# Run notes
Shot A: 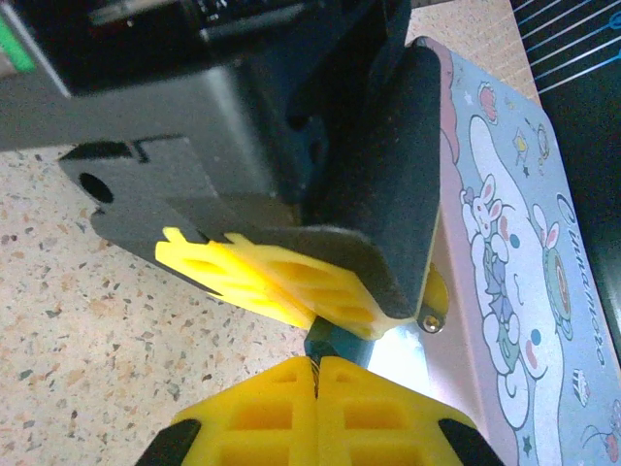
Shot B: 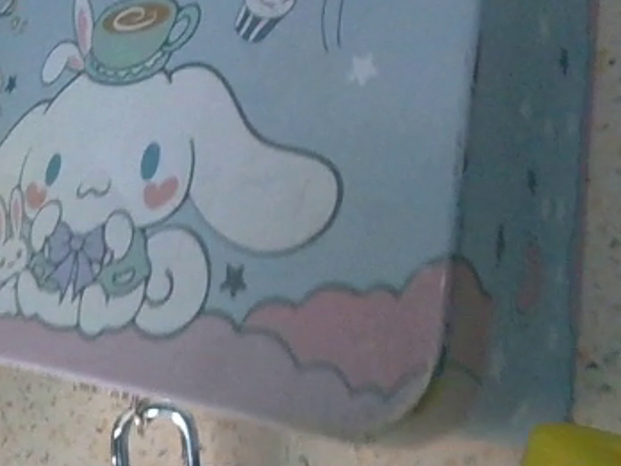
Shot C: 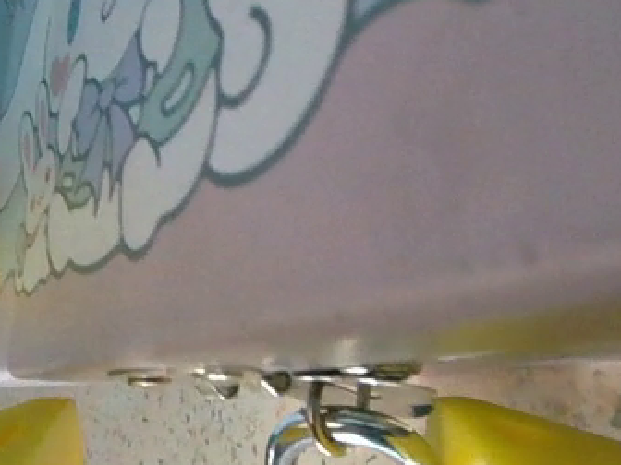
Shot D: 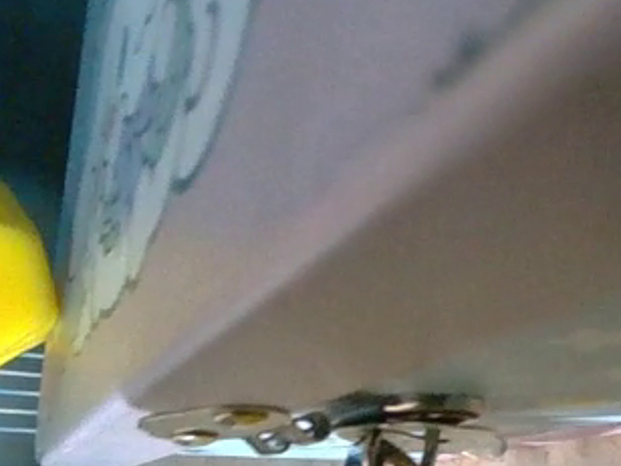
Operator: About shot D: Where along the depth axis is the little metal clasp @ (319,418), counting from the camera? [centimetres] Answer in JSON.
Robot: {"value_cm": 9.3}
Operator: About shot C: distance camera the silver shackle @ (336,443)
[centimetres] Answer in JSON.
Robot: {"value_cm": 9.4}
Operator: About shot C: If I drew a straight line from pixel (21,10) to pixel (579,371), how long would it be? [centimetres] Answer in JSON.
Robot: {"value_cm": 10.7}
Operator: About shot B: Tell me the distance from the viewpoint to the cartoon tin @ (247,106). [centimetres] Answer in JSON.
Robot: {"value_cm": 12.8}
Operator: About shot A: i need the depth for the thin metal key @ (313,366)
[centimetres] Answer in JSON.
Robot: {"value_cm": 8.5}
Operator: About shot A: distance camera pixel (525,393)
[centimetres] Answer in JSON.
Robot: {"value_cm": 12.0}
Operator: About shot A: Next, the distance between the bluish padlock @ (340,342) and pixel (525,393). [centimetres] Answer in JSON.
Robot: {"value_cm": 7.2}
